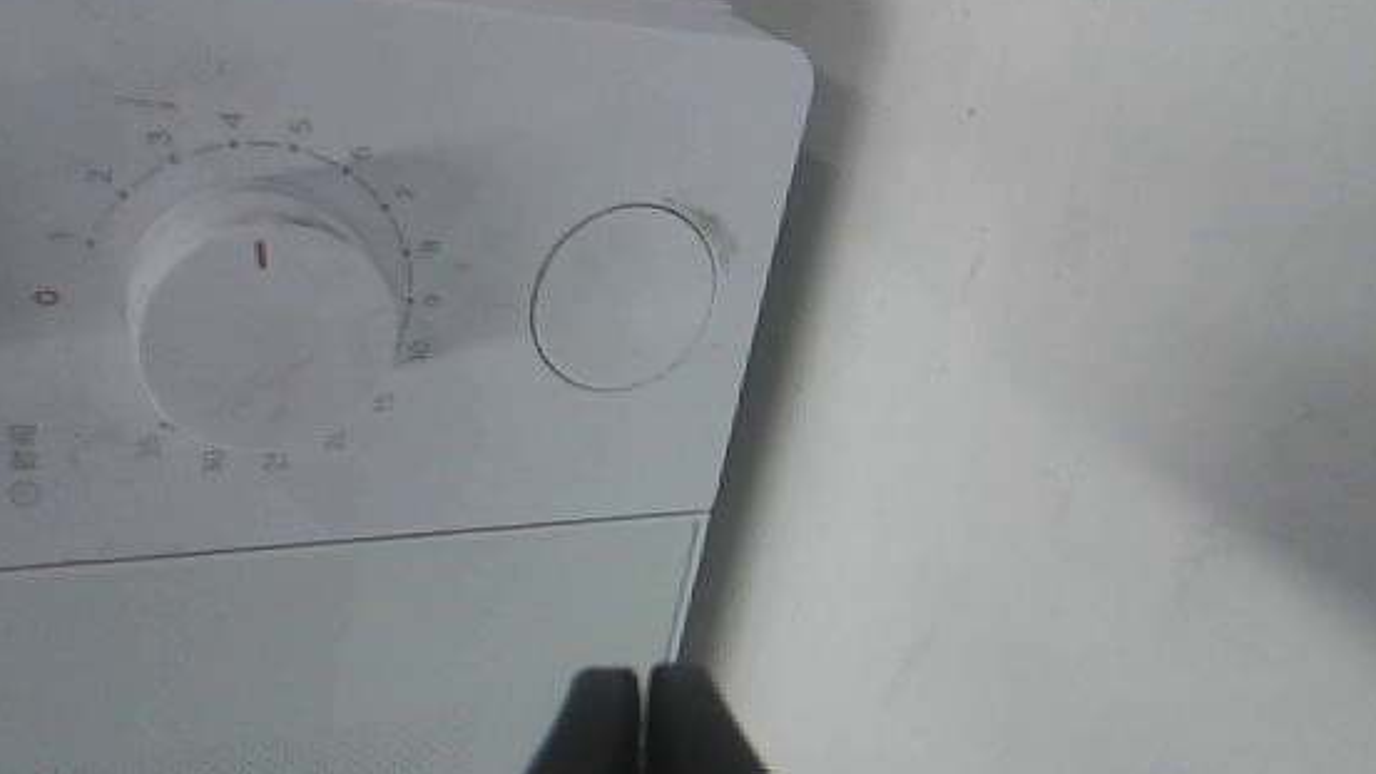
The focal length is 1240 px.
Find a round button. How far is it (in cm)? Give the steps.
Location: (625, 297)
Edge pixels: (553, 369), (696, 227)
Apparent size = √((696 − 553)² + (369 − 227)²) = 202 px
Real size ≈ 3.5 cm
Distance from the camera = focal length × real size ÷ apparent size = 1240 × 3.5 ÷ 202 = 21.5 cm
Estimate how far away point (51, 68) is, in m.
0.167
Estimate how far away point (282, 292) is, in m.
0.176
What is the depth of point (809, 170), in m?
0.245
